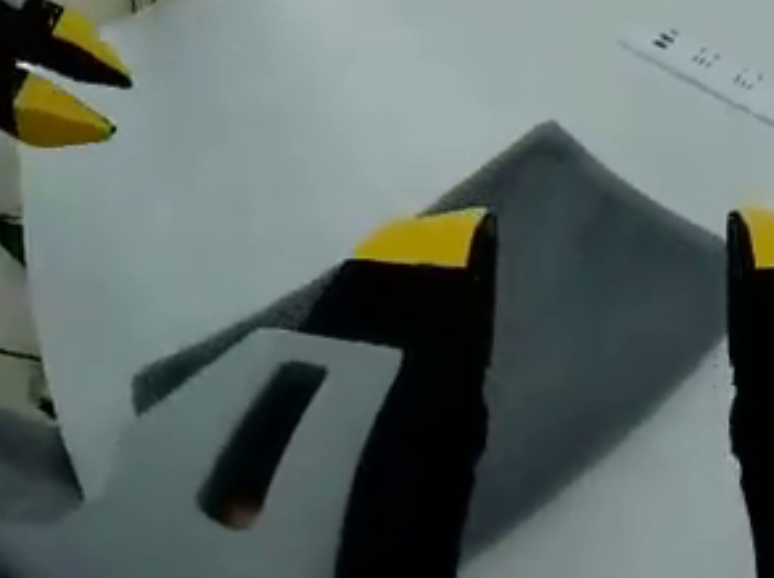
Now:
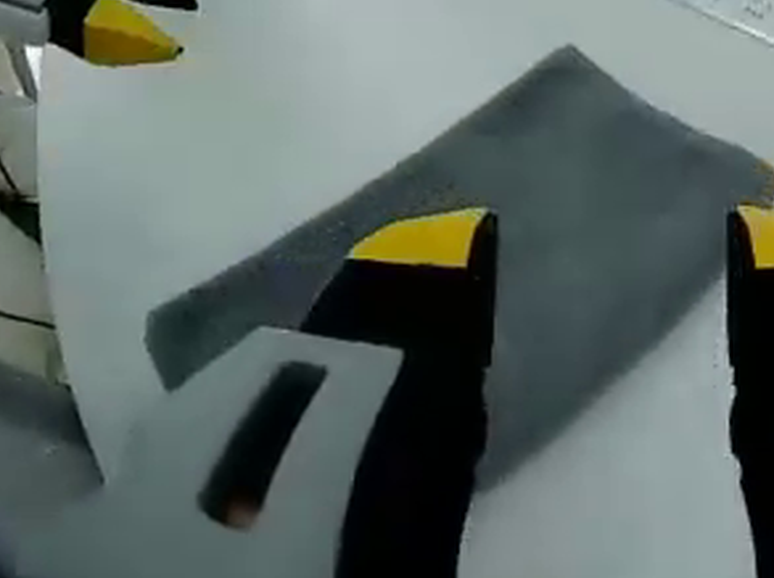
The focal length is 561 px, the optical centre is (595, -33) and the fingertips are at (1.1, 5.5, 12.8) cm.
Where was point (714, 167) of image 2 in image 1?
[699, 256]
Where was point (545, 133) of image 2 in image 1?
[529, 213]
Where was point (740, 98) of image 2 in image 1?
[727, 179]
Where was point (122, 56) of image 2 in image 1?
[57, 137]
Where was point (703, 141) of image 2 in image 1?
[688, 229]
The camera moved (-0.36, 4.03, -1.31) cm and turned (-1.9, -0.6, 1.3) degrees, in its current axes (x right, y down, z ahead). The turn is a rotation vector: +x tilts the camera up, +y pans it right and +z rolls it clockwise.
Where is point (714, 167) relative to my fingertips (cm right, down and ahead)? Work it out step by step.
Match in image 1: (699, 256)
Lens distortion: too large to triangulate
Depth ≈ 31.7 cm
Right of the camera ≈ 7.2 cm
Down from the camera ≈ 12.1 cm
From the fingertips = (right, down, depth) − fingertips = (7.2, 12.1, 31.7) − (1.1, 5.5, 12.8) = (6.1, 6.6, 18.9) cm
Is that point where the fingertips would close? no
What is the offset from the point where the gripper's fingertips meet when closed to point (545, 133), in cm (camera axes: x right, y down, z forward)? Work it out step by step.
Match in image 1: (529, 213)
Lens distortion: too large to triangulate
Depth ≈ 35.5 cm
Right of the camera ≈ -3.2 cm
Down from the camera ≈ 10.9 cm
From the fingertips = (right, down, depth) − fingertips = (-3.2, 10.9, 35.5) − (1.1, 5.5, 12.8) = (-4.3, 5.4, 22.7) cm
Is that point where the fingertips would close? no
